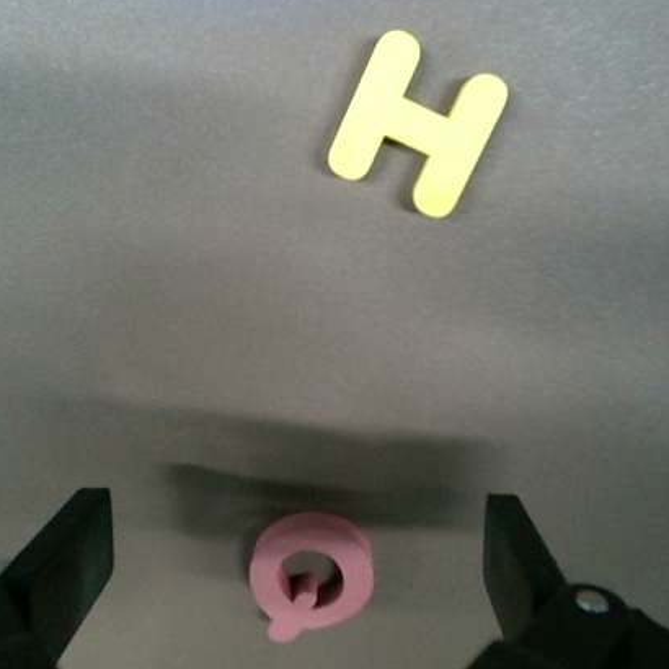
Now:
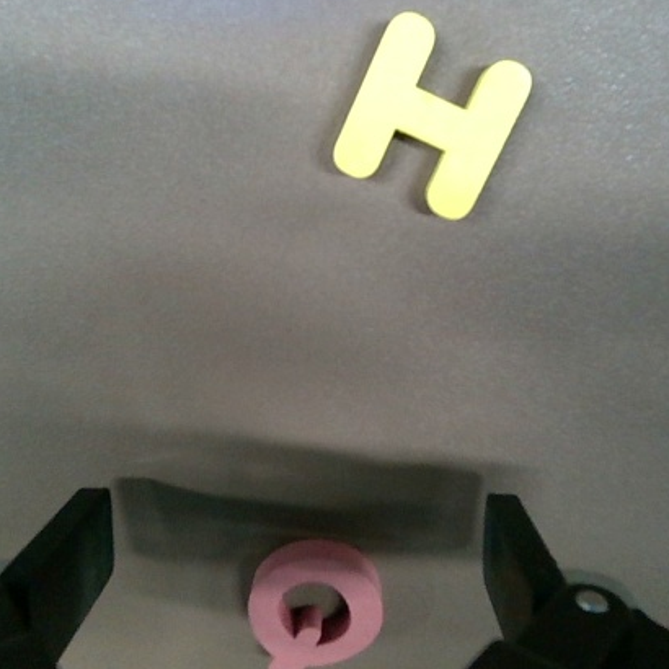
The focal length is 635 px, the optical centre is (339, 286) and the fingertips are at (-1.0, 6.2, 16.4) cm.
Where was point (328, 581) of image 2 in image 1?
[324, 549]
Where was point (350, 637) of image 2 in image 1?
[343, 601]
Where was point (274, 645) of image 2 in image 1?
[274, 609]
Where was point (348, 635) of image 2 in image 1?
[341, 599]
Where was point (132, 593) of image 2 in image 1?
[142, 562]
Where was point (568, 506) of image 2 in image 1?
[543, 480]
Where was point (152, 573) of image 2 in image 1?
[160, 543]
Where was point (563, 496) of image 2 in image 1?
[539, 471]
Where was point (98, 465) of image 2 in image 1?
[110, 445]
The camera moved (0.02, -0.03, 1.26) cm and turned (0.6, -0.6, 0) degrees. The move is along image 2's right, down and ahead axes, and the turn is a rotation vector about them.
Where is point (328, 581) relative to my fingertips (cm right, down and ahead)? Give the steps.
Match in image 1: (324, 549)
Lens distortion: small
With the camera's turn undone = (324, 549) rotated by (-0.6, 0.6, 0) degrees = (331, 557)
Parallax in y = 557 − 581 = -24 px
Pixels from centre = 557 − 286 = 271 px
Depth = (focal length × move down − pixels from centre × move ahead) ÷ parallax = (635 × (-0.03) − 271 × 1.26) ÷ (-24) = (-19.05 − 341.46) ÷ (-24) = -360.51 ÷ (-24) = 15.0 cm
Right of the camera = (x − centre x) × depth ÷ focal length = (328 − 339) × 15.0 ÷ 635 = -0.3 cm
Down from the camera = (y − centre y) × depth ÷ focal length = (581 − 286) × 15.0 ÷ 635 = 7.0 cm
From the fingertips = (right, down, depth) − fingertips = (-0.3, 7.0, 15.0) − (-1.0, 6.2, 16.4) = (0.7, 0.8, -1.4) cm
Between the fingers? yes
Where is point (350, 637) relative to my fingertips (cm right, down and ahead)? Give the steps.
Match in image 1: (343, 601)
Lens distortion: small
With the camera's turn undone = (343, 601) rotated by (-0.6, 0.6, 0) degrees = (350, 609)
Parallax in y = 609 − 637 = -28 px
Pixels from centre = 609 − 286 = 323 px
Depth = (focal length × move down − pixels from centre × move ahead) ÷ parallax = (635 × (-0.03) − 323 × 1.26) ÷ (-28) = (-19.05 − 406.98) ÷ (-28) = -426.03 ÷ (-28) = 15.2 cm
Right of the camera = (x − centre x) × depth ÷ focal length = (350 − 339) × 15.2 ÷ 635 = 0.3 cm
Down from the camera = (y − centre y) × depth ÷ focal length = (637 − 286) × 15.2 ÷ 635 = 8.4 cm
From the fingertips = (right, down, depth) − fingertips = (0.3, 8.4, 15.2) − (-1.0, 6.2, 16.4) = (1.3, 2.2, -1.2) cm
Between the fingers? no
